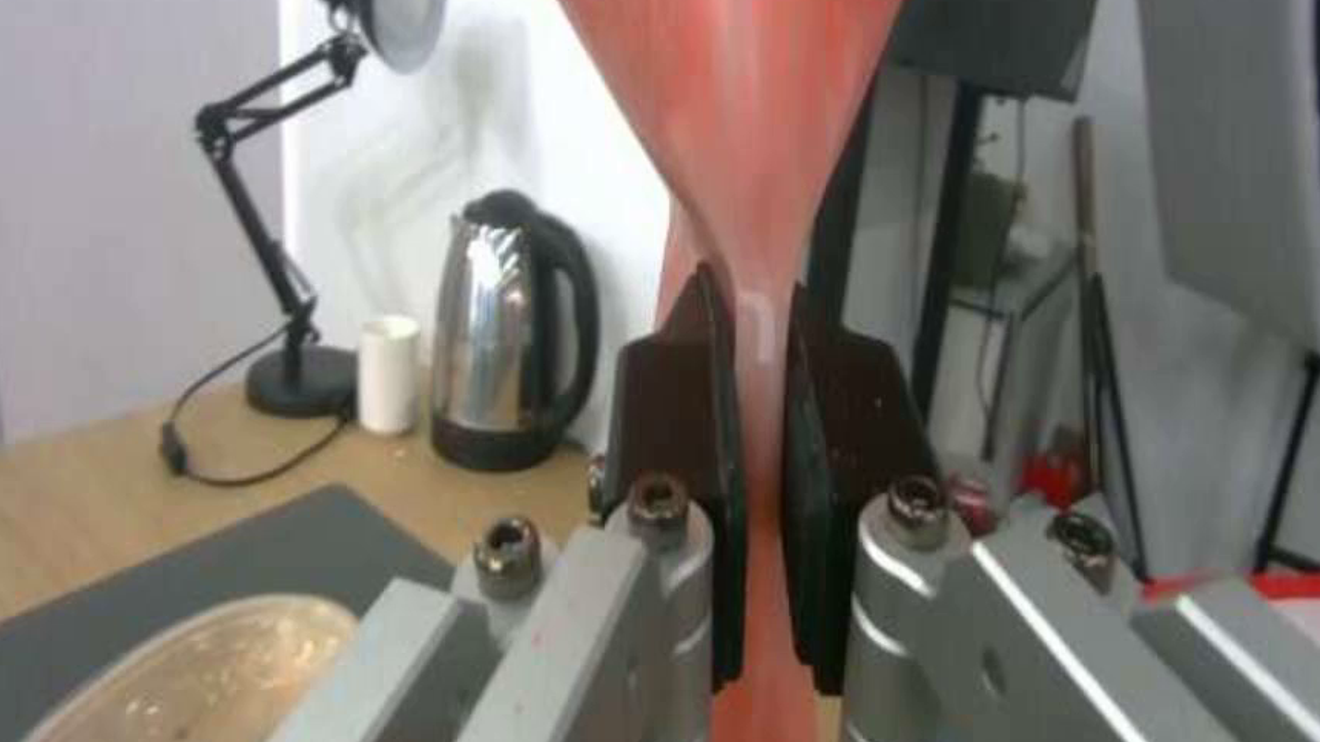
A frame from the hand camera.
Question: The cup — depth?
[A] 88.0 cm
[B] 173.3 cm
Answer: A

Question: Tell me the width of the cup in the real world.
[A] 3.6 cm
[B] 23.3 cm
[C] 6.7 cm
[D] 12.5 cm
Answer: C

